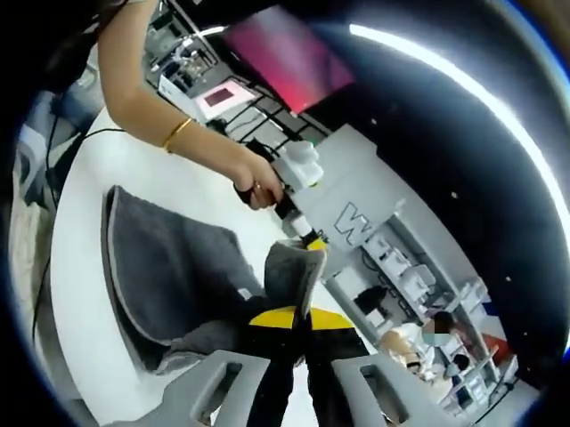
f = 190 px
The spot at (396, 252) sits 1.94m from the camera.
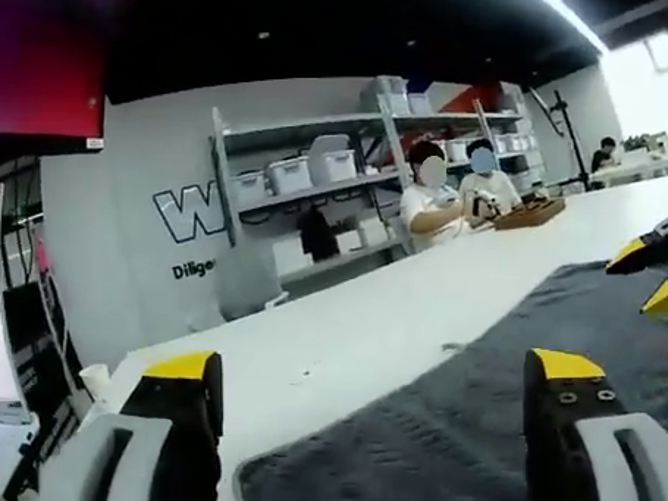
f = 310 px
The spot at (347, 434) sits 0.30m from the camera.
